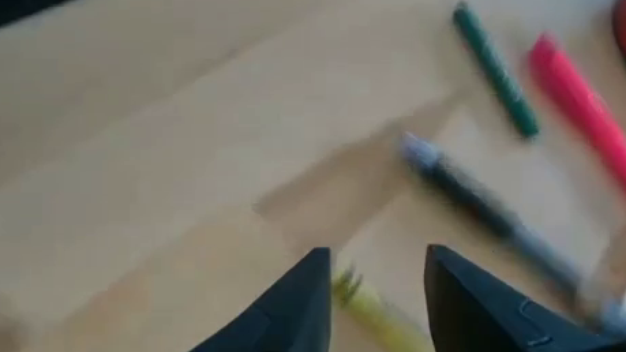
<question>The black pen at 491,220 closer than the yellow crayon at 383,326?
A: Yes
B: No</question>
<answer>B</answer>
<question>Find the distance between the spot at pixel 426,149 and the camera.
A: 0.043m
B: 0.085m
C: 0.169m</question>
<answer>C</answer>
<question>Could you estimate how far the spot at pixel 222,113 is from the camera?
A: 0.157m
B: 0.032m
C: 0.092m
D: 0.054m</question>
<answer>A</answer>
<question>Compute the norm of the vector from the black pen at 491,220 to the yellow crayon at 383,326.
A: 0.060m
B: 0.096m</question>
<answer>A</answer>
